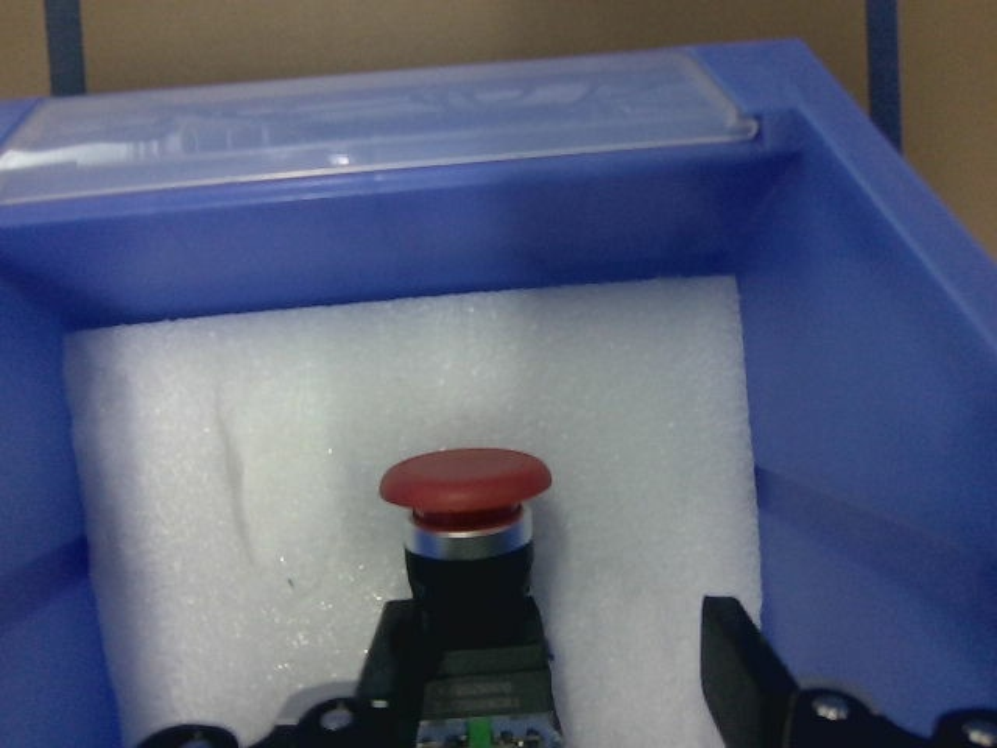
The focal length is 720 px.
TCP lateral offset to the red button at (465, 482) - 0.020m left
